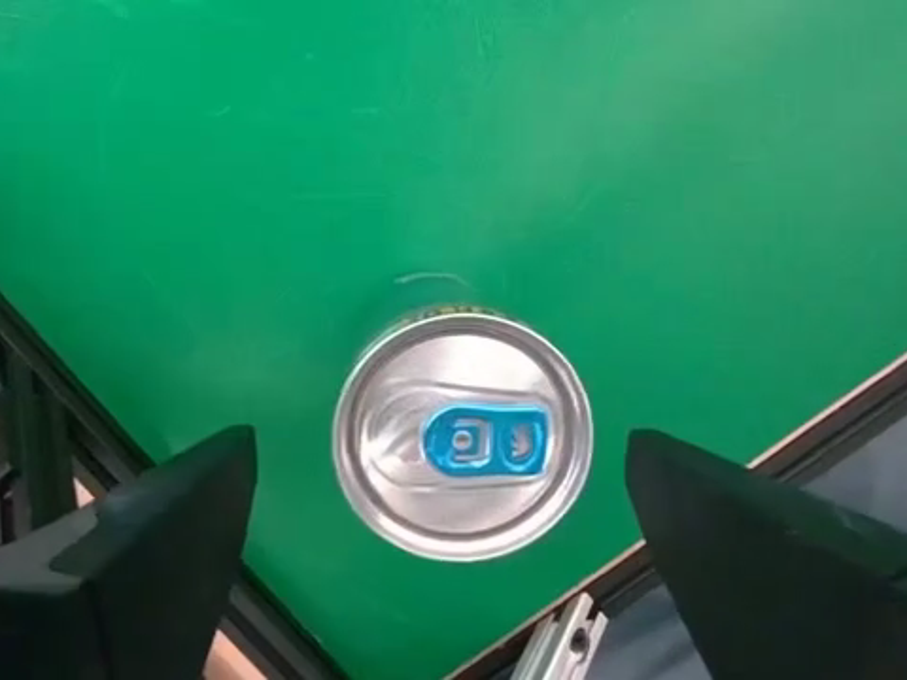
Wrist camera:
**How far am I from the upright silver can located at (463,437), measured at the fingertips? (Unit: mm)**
I'd put it at 6 mm.

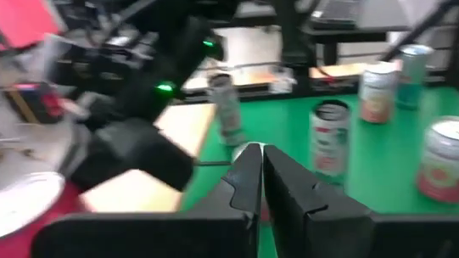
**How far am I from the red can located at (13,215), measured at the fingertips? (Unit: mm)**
I'd put it at 174 mm.

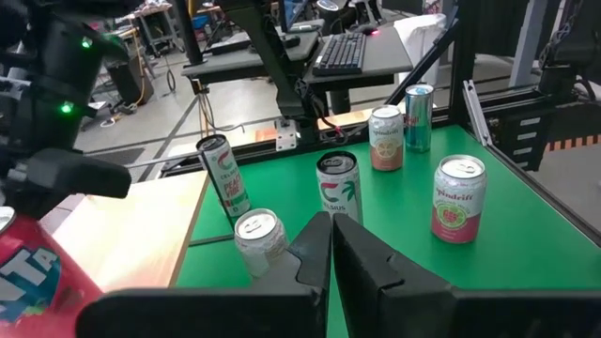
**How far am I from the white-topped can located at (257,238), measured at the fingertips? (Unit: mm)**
I'd put it at 272 mm.

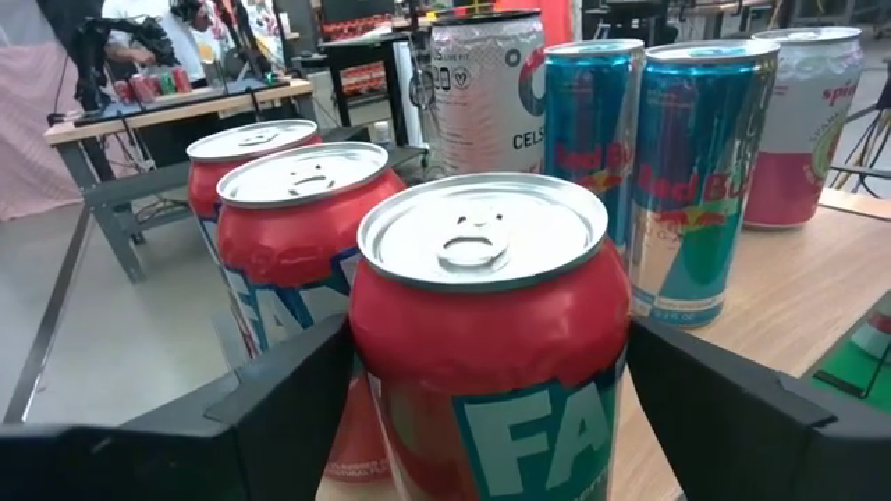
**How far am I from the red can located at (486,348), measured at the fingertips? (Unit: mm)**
I'd put it at 31 mm.

